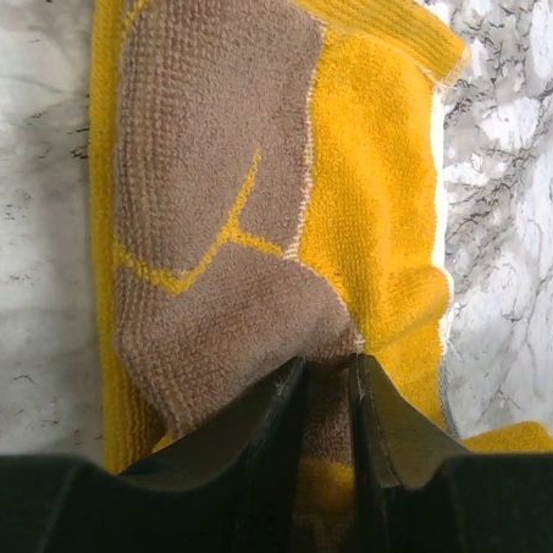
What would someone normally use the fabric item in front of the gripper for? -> It looks like a towel, which is normally used for drying or wiping things.
How far are you from the yellow towel at (x=365, y=171)? Measure from the fingertips. [meters] -> 0.056
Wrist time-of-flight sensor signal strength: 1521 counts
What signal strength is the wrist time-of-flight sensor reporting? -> The wrist time-of-flight sensor is reporting a signal strength of 1521 counts.
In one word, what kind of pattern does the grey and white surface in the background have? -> Marbled
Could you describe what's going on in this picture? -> A dark gripper is reaching in from the bottom of the view toward a folded yellow and brown terry cloth. The cloth is lying on a grey and white surface with a stone-like look.
